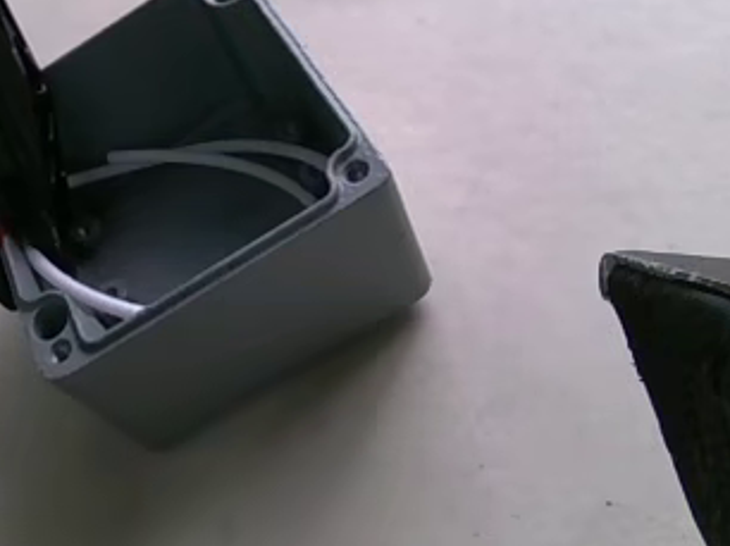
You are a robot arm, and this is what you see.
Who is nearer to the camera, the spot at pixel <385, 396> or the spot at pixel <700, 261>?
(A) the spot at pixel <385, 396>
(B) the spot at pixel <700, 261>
B
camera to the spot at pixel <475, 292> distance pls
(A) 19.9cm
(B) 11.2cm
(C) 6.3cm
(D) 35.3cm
A
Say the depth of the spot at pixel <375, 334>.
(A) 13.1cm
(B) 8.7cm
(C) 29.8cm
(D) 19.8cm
D
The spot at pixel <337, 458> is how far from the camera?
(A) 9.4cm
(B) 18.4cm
B
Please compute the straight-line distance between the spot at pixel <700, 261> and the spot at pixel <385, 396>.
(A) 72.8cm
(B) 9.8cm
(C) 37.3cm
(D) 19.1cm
B
